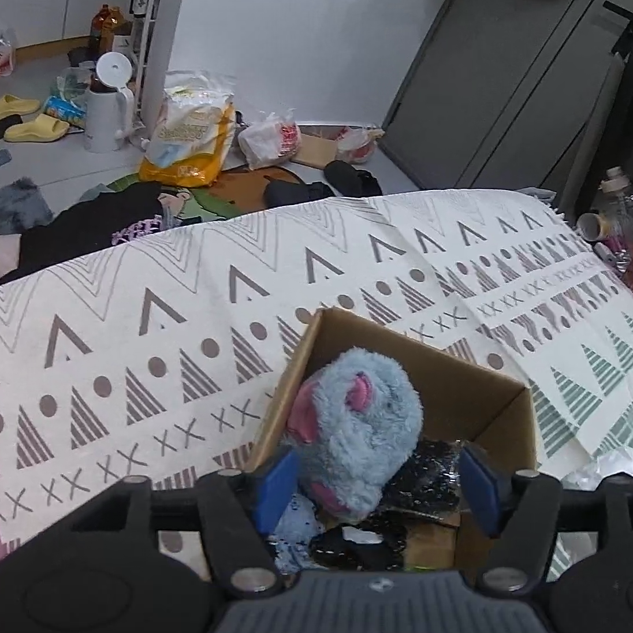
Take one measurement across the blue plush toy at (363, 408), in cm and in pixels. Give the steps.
Real size ≈ 9.3 cm
Edge pixels: (306, 493), (396, 361)
Size in pixels = √((396 - 306)² + (493 - 361)²) = 160 px
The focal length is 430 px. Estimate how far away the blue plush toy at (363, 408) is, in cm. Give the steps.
Depth = focal length · real size / size in pixels = 430 · 9.3 / 160 = 25.0 cm
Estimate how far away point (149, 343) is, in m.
0.282
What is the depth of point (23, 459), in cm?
19.7
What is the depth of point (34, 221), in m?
0.736
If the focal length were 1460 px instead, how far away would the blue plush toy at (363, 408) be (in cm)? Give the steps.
Depth = focal length · real size / size in pixels = 1460 · 9.3 / 160 = 84.9 cm
